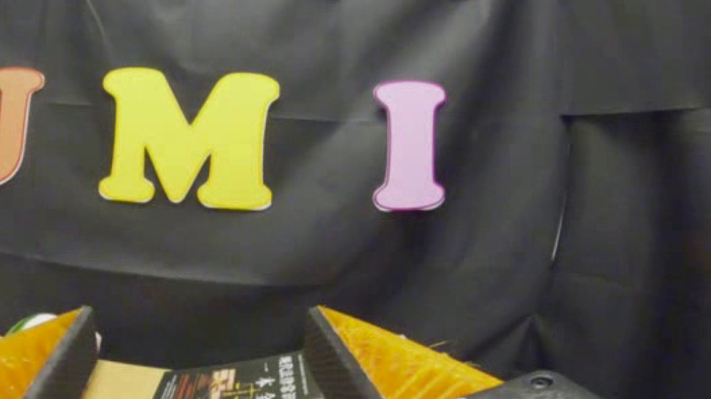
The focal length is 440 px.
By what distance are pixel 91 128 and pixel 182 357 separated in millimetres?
587

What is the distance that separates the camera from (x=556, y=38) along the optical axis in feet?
3.21

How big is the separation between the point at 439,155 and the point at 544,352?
25.71 inches

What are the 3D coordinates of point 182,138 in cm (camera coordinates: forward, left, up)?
(76.9, 32.5, 13.0)

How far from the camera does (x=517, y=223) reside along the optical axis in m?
1.00

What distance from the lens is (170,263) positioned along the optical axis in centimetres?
78.9

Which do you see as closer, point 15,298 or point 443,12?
point 15,298

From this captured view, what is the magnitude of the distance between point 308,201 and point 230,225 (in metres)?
0.16

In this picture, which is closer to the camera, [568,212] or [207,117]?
[207,117]

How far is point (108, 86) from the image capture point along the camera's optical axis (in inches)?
28.00

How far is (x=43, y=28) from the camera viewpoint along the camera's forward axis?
65.4cm

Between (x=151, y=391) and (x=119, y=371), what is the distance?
0.298 feet

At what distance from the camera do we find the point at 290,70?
816mm

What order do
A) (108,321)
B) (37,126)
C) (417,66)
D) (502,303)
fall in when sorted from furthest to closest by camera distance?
(502,303) → (417,66) → (108,321) → (37,126)

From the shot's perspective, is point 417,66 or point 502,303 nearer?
point 417,66

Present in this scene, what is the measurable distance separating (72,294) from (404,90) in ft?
2.77

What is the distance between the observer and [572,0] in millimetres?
926

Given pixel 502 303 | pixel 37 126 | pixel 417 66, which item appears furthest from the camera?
pixel 502 303

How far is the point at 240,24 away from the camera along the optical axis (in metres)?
0.77

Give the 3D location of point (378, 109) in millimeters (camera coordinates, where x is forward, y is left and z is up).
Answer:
(882, -51, 207)

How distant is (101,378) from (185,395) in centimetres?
19.1

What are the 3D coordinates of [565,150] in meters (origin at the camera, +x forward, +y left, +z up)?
(1.009, -0.547, 0.107)

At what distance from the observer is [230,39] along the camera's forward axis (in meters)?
0.77
